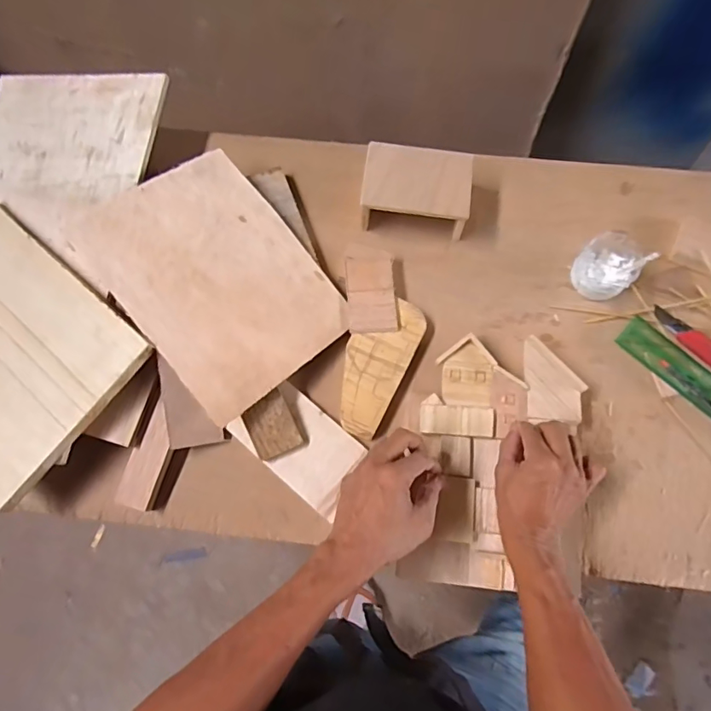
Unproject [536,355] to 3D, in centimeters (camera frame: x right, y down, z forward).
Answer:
(21.1, 0.0, 57.6)

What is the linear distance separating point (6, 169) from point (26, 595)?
1086 mm

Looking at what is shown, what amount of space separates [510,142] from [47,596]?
147.8cm

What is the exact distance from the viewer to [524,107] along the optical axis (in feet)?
2.802

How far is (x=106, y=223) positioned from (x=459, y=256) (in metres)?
0.425

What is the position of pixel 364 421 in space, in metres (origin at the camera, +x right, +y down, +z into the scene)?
(0.010, 0.076, 0.572)

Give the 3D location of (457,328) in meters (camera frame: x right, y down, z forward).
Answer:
(0.127, -0.033, 0.617)

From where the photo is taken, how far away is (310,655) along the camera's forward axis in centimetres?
48.4

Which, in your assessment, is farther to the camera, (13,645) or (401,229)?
(13,645)

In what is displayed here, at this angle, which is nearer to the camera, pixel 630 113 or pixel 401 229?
pixel 401 229

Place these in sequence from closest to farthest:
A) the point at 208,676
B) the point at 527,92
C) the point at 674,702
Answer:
the point at 208,676 < the point at 527,92 < the point at 674,702

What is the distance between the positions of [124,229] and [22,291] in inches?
5.52

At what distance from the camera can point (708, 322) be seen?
23.59 inches

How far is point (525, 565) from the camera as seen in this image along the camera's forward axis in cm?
45.3

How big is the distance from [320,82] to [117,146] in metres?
0.388

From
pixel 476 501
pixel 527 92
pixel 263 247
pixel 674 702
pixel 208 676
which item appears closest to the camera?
pixel 208 676

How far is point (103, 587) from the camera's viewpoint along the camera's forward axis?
4.098ft

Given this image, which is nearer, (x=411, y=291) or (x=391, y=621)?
(x=411, y=291)

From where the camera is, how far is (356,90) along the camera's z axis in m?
0.845

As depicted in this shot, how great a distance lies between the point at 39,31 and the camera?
35.05 inches

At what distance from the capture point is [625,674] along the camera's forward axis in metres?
1.187

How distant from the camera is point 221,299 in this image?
1.876 ft

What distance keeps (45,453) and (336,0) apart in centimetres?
73.1
